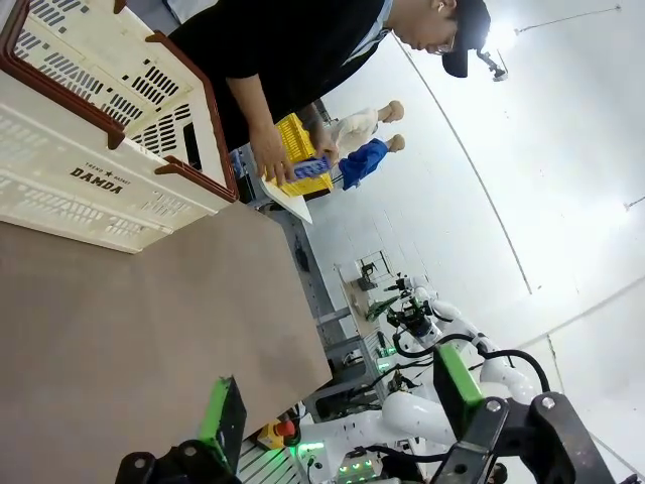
[request] If I'm looking through this camera, how far away is the point at <446, 216> (m)?
[reply] The point at <446, 216> sits about 3.72 m away.
[request] How far would I have to move to get from the point at <591, 126> to the point at <428, 178> in a straight line (m)?
[reply] I'd say 2.10 m.
[request] More than 6.1 m between the camera and the point at <610, 125>? Return a boolean.
[reply] false
[request] How far does the camera sit from the point at <584, 78> (m)?
[reply] Close to 3.15 m.
